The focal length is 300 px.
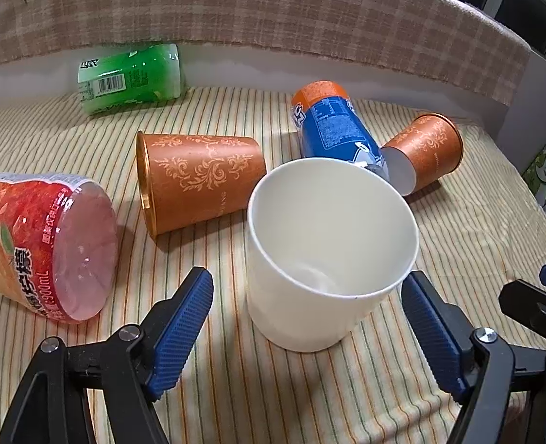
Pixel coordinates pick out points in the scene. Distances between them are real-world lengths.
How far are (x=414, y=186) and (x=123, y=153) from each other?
0.28 meters

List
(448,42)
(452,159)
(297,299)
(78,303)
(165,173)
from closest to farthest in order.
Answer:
(297,299), (78,303), (165,173), (452,159), (448,42)

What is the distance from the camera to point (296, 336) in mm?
150

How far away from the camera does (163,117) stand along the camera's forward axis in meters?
0.30

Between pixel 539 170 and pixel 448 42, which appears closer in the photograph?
pixel 448 42

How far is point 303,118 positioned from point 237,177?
4.17 inches

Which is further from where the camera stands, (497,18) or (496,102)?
(497,18)

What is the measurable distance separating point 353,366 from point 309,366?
3.0cm

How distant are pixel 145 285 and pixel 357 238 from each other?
14.2cm

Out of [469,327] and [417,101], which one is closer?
[469,327]

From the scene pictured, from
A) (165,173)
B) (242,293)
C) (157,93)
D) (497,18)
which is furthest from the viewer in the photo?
(497,18)

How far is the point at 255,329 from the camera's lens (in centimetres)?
18.5

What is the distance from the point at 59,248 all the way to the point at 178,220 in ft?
0.27

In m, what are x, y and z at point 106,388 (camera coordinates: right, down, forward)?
(-0.042, 0.042, 0.057)

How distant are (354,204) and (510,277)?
225 millimetres

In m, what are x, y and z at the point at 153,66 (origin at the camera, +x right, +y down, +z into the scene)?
(-0.132, -0.160, 0.270)

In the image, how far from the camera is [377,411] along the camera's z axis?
0.518 ft

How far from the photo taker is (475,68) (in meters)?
0.35

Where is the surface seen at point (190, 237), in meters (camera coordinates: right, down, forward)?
(-0.062, 0.012, 0.219)

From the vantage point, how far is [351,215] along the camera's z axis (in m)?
0.16

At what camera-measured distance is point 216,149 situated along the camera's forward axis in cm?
19.3

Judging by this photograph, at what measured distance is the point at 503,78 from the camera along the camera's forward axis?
36.2cm

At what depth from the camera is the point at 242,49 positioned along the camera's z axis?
1.048ft
